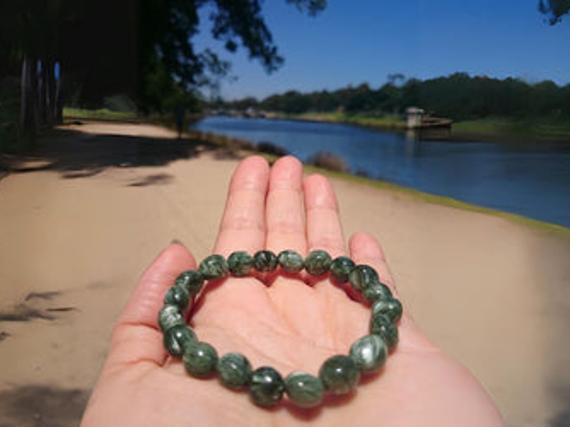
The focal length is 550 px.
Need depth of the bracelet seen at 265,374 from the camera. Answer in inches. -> The estimated depth of the bracelet seen at 265,374 from the camera is 6 in.
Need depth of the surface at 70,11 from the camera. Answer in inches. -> The estimated depth of the surface at 70,11 from the camera is 8 in.
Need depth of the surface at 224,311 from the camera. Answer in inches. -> The estimated depth of the surface at 224,311 from the camera is 8 in.
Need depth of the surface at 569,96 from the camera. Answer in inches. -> The estimated depth of the surface at 569,96 from the camera is 8 in.
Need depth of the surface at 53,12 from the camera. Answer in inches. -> The estimated depth of the surface at 53,12 from the camera is 8 in.
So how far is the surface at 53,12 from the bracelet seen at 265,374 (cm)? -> The straight-line distance between the surface at 53,12 and the bracelet seen at 265,374 is 15 cm.
